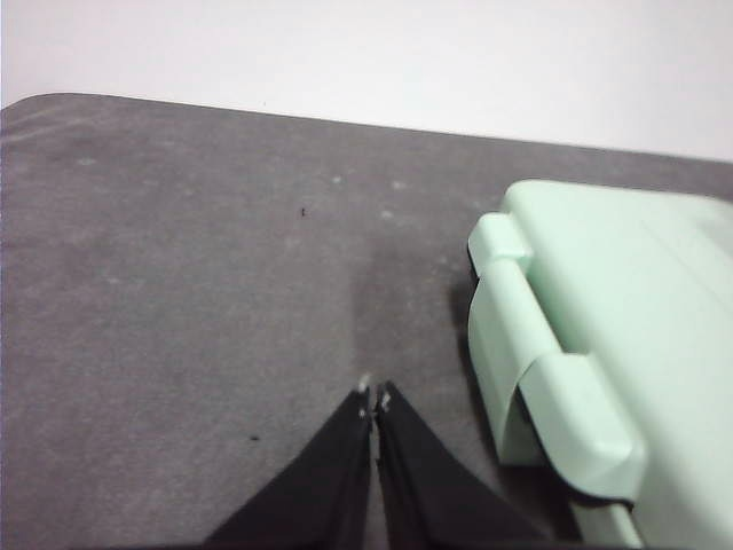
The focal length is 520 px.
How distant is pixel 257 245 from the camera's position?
0.400m

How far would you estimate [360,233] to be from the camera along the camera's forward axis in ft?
1.437

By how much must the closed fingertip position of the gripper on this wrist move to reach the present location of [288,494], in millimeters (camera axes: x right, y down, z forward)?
(-13, 5, -57)

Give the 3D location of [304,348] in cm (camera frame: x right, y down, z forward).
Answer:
(-4.2, 4.4, 31.0)

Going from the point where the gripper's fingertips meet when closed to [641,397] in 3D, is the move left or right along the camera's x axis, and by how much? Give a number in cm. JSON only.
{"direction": "right", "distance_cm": 9.3}

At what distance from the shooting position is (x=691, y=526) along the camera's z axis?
0.151 m

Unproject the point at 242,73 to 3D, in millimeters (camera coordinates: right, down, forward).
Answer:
(-166, -253, 654)

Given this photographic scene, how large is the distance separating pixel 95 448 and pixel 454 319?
21.9 centimetres

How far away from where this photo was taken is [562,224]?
0.951 feet

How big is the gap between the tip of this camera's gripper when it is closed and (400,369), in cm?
17.5

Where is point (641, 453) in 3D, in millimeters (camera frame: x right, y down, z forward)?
(86, 58, 170)

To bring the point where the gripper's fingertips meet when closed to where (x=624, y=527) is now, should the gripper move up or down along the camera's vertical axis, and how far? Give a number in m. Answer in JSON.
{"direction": "down", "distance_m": 0.056}

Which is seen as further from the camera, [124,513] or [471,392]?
[471,392]

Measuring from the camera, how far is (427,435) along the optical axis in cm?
9.0

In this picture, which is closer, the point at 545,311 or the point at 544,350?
the point at 544,350

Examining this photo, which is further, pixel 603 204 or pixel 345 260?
pixel 345 260

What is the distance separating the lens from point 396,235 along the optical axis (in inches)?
17.41

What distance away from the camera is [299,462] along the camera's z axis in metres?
0.085

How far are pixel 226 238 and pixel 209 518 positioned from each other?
0.231 metres

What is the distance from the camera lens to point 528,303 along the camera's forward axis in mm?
244

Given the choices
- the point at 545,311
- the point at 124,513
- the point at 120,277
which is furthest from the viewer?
the point at 120,277

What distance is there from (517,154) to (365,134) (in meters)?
0.193

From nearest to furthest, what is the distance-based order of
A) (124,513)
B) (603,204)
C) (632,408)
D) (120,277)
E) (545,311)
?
(632,408) < (124,513) < (545,311) < (603,204) < (120,277)

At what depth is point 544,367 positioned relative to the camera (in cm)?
20.4

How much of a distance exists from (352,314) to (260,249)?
0.101 metres

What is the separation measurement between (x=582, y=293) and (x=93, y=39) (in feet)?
2.120

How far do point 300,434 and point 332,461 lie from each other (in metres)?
0.182
